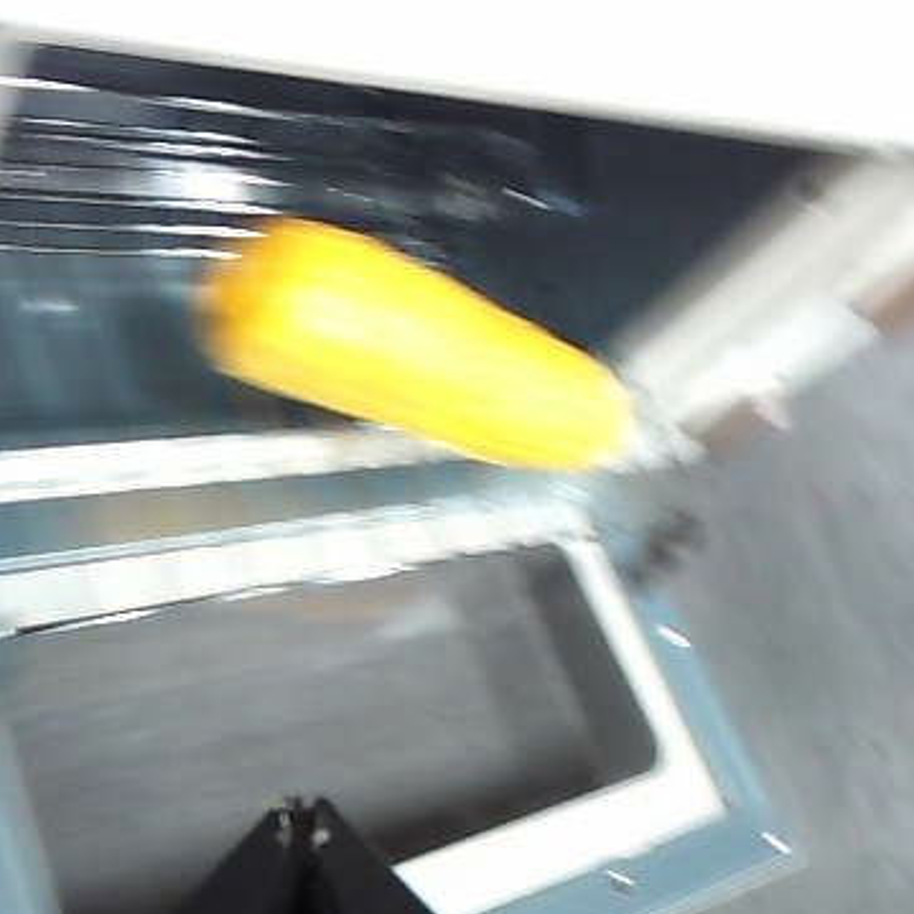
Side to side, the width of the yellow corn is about 4.1 cm.
